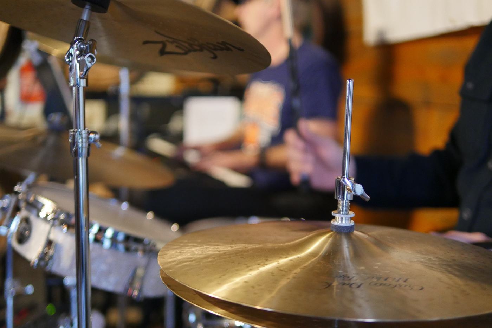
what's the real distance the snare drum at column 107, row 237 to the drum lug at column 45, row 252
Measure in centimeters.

11.6

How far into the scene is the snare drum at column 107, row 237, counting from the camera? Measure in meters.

1.351

